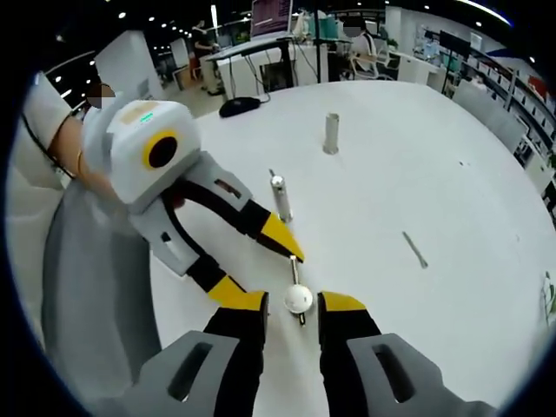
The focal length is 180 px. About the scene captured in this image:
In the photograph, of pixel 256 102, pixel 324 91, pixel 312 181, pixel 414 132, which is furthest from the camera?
pixel 324 91

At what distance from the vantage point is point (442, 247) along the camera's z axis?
0.554 feet

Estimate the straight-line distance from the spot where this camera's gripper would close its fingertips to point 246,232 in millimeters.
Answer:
61

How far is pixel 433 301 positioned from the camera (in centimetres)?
13.6

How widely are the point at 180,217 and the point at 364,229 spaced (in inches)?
9.80

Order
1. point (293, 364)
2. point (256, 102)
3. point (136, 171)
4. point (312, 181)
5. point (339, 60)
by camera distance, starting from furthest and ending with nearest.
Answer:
point (339, 60) > point (256, 102) > point (312, 181) > point (293, 364) > point (136, 171)

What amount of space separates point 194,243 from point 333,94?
0.51m

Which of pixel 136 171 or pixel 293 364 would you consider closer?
pixel 136 171

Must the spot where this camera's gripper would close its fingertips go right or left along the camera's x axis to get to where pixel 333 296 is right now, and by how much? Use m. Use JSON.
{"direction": "right", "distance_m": 0.023}

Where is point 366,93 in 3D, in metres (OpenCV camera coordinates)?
(0.240, -0.361, 0.438)

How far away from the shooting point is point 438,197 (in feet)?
0.69

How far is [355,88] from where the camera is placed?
1.532 ft

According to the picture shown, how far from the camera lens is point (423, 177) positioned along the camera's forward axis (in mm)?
234

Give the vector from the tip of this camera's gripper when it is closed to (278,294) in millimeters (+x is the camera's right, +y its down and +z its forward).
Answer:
(-13, 20, 44)

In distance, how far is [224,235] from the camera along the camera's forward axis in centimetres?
21.4

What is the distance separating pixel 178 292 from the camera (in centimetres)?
17.5

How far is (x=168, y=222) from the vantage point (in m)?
0.11

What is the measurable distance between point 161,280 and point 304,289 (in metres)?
0.19

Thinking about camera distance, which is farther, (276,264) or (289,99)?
(289,99)

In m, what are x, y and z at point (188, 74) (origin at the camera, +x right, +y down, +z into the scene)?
(-2.452, -3.432, 3.122)

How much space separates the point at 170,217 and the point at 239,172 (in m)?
0.17

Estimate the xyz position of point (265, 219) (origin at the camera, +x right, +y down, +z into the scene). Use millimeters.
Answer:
(-18, 6, 147)

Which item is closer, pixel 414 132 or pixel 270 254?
pixel 270 254

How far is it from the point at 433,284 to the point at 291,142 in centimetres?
30.4

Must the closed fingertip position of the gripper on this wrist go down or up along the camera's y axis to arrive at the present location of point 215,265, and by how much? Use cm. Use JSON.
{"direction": "up", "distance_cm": 2.4}

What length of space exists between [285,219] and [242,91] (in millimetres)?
1975

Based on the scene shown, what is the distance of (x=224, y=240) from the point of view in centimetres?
21.0
